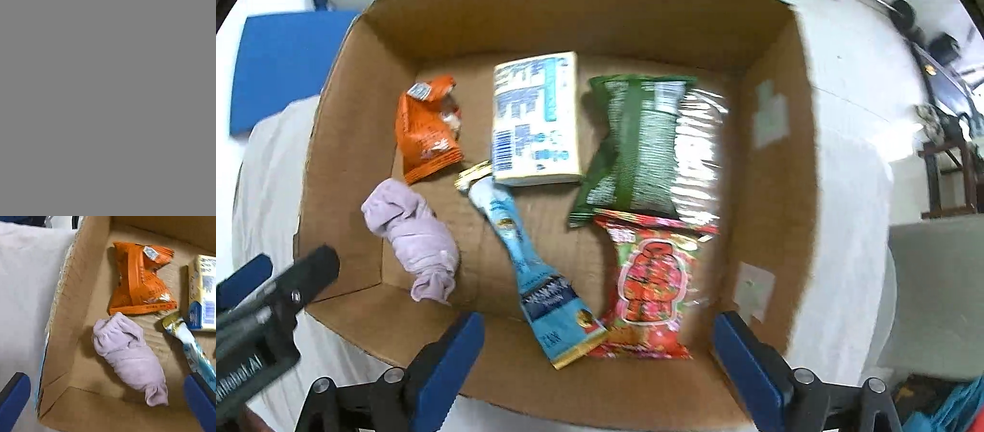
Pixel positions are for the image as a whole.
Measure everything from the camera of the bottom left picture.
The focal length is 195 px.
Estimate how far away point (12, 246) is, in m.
0.253
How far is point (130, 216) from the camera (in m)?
0.226
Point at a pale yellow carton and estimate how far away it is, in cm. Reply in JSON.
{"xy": [215, 292], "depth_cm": 19.6}
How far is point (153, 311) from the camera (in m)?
0.217
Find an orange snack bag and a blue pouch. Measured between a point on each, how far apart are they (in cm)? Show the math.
Orange snack bag: pixel (141, 280), depth: about 19.3 cm
Blue pouch: pixel (198, 353), depth: about 19.9 cm
Offset across the image: about 10.3 cm
Depth offset = 19.9 - 19.3 = 0.6 cm
Straight-line distance = sqrt(offset across the image^2 + depth offset^2) = sqrt(10.3^2 + 0.6^2) = 10.3 cm
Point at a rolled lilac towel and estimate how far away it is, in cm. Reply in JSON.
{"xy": [130, 359], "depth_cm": 19.0}
